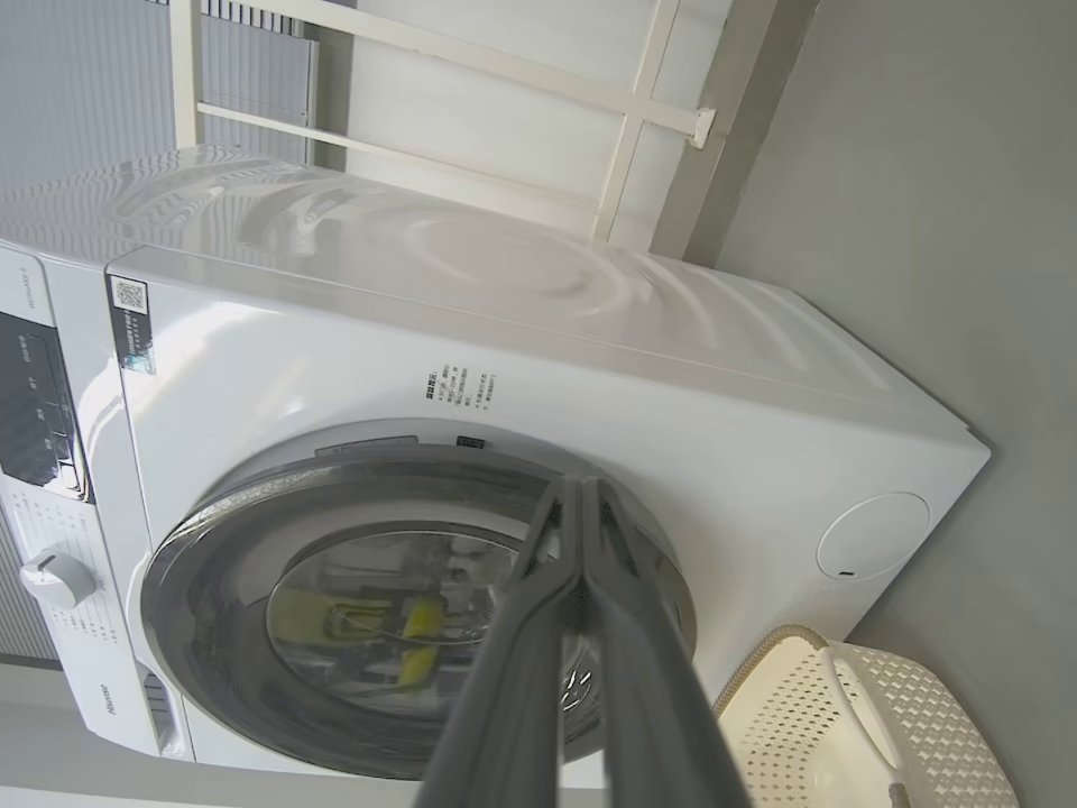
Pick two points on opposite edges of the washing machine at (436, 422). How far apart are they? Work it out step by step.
Actual span ≈ 83.6 cm
Endpoints: (16, 541), (821, 314)
Span in pixels = √((821 − 16)² + (541 − 314)²) = 836 px
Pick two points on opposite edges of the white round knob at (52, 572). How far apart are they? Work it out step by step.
Actual span ≈ 5.1 cm
Endpoints: (39, 555), (76, 604)
Span in pixels = √((76 − 39)² + (604 − 555)²) = 61 px
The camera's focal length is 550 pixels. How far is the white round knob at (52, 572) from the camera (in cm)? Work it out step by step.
Depth = focal length × actual span / span in pixels = 550 × 5.1 / 61 = 46.0 cm
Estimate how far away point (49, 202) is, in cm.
36.2
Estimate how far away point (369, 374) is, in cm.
36.5
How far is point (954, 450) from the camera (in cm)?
45.5
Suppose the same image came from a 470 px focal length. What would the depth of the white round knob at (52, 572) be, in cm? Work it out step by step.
Depth = focal length × actual span / span in pixels = 470 × 5.1 / 61 = 39.3 cm
